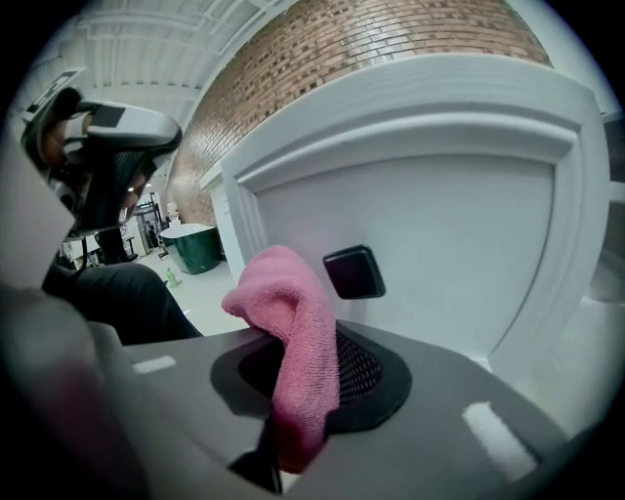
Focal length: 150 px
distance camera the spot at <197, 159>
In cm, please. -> The camera is 167.4 centimetres from the spot at <197, 159>.
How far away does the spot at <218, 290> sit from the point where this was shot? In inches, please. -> 47.3 inches from the camera.
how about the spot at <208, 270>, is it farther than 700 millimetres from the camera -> yes
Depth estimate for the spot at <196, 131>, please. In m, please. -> That's 1.515 metres.
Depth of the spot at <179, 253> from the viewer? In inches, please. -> 57.0 inches.
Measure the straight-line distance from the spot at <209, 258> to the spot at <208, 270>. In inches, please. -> 6.6 inches or so.
